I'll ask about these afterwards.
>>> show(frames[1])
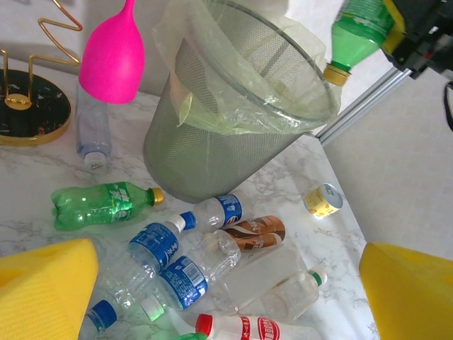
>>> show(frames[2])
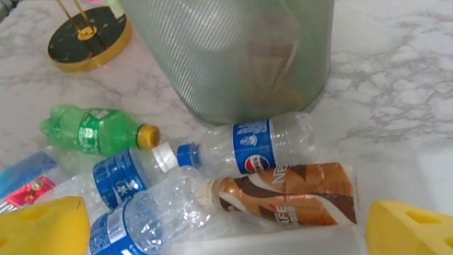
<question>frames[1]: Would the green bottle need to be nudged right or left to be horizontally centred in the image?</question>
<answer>Right</answer>
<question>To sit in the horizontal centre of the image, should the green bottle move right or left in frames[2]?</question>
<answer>Right</answer>
